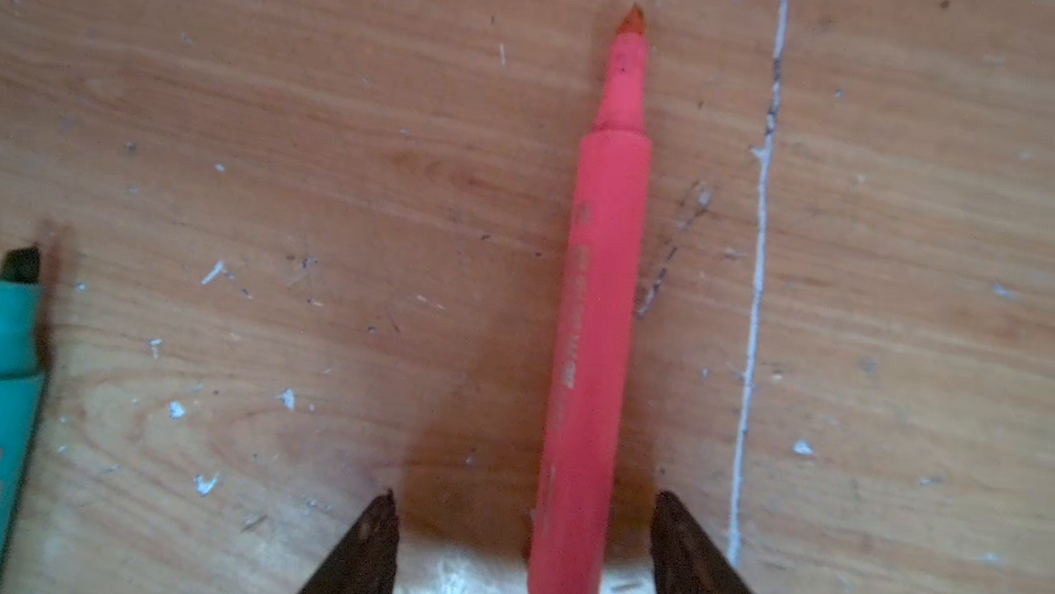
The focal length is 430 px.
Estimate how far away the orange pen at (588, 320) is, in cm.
8.7
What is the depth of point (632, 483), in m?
0.101
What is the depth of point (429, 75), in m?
0.100
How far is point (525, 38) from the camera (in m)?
0.099
